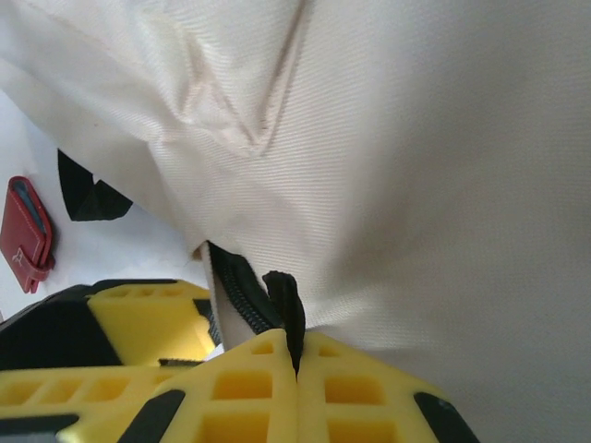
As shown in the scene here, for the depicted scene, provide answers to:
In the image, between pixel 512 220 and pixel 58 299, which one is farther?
pixel 58 299

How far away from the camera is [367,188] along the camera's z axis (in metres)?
0.143

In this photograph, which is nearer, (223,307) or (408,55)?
(408,55)

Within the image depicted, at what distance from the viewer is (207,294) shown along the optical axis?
16.1 centimetres

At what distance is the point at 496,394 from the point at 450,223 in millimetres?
70

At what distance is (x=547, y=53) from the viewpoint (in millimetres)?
104

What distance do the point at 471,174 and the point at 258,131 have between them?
0.090 m

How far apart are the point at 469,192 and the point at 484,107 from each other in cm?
2.8

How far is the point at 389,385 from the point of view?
0.216ft

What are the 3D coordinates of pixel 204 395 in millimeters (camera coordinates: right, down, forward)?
(-15, 30, 62)

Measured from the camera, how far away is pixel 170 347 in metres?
0.160

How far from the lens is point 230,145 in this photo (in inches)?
6.73

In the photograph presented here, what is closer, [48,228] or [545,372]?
[545,372]

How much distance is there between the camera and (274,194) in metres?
0.166

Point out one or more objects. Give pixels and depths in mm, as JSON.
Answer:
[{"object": "small red case", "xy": [27, 232], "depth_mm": 331}]

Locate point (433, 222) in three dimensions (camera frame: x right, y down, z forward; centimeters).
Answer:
(5.2, 0.1, 13.3)

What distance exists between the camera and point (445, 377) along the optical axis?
5.81 inches

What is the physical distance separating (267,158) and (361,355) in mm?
107
